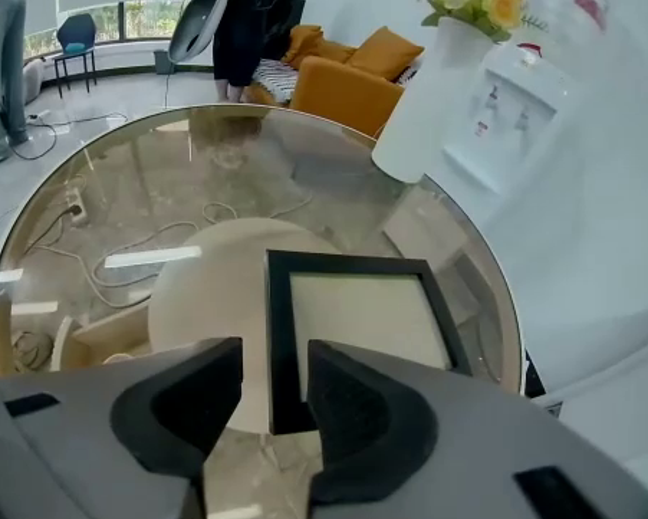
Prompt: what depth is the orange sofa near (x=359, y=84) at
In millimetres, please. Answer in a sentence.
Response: The camera sees the orange sofa near (x=359, y=84) at a depth of 733 millimetres.

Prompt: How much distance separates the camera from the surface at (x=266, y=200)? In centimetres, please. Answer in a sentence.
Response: The surface at (x=266, y=200) appears at a camera distance of 49 centimetres.

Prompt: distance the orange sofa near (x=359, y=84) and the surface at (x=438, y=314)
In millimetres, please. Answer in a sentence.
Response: A string stretched from the orange sofa near (x=359, y=84) to the surface at (x=438, y=314) would measure 933 millimetres.

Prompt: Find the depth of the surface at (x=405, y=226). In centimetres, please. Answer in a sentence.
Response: Looking through the camera, the surface at (x=405, y=226) is about 40 centimetres away.

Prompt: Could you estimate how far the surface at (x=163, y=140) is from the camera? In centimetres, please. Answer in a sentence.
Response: The distance between the lens and the surface at (x=163, y=140) is 26 centimetres.

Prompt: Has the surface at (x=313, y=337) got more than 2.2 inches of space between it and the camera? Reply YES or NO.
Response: YES

